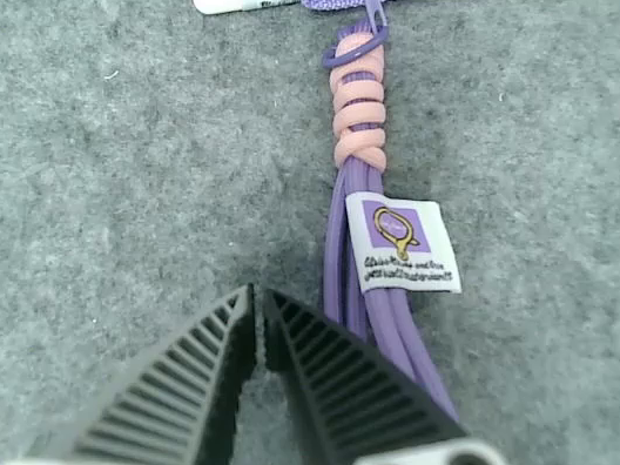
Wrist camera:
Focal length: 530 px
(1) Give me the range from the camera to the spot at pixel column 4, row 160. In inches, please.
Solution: 6.1 in
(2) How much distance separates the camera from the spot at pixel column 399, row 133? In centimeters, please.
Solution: 16.9 cm
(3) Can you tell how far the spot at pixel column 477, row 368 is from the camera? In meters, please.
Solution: 0.155 m
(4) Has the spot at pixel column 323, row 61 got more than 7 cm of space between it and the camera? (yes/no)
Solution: yes
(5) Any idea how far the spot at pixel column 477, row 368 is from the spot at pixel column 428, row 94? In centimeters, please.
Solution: 8.6 cm
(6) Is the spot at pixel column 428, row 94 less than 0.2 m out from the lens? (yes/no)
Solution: yes
